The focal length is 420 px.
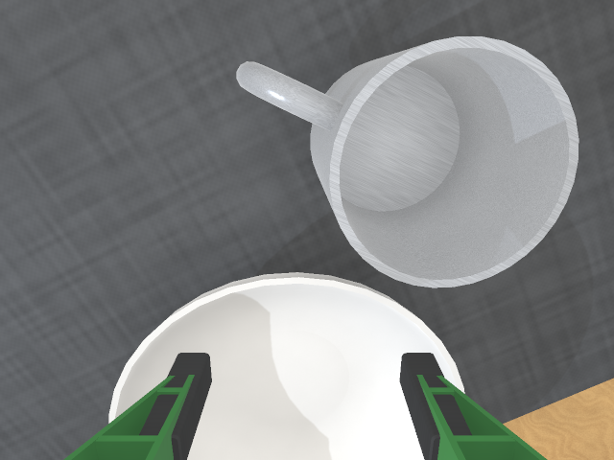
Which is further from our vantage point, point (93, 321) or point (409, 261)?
point (93, 321)

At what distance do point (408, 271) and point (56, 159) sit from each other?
0.581 ft

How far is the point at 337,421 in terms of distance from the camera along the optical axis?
0.862 feet

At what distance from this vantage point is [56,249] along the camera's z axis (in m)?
0.221

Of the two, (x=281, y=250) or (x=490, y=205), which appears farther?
(x=281, y=250)

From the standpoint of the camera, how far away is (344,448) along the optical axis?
26.3 centimetres

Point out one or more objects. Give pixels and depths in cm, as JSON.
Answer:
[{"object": "bowl", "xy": [293, 369], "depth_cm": 24.9}, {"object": "mug", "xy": [438, 155], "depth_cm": 21.4}]

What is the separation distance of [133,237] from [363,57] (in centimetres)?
14.8

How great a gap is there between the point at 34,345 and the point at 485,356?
0.874ft

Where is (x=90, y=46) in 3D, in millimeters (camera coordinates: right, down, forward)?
(-99, -84, 192)

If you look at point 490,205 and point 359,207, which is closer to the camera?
point 490,205

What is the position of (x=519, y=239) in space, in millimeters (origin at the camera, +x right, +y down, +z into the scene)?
(73, 3, 144)

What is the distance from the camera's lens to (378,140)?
20.9cm

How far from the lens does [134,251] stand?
22.4 centimetres

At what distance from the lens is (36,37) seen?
0.189 meters

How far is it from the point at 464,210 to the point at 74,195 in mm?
189

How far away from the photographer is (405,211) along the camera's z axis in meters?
0.217

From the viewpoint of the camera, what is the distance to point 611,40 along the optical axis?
0.205m
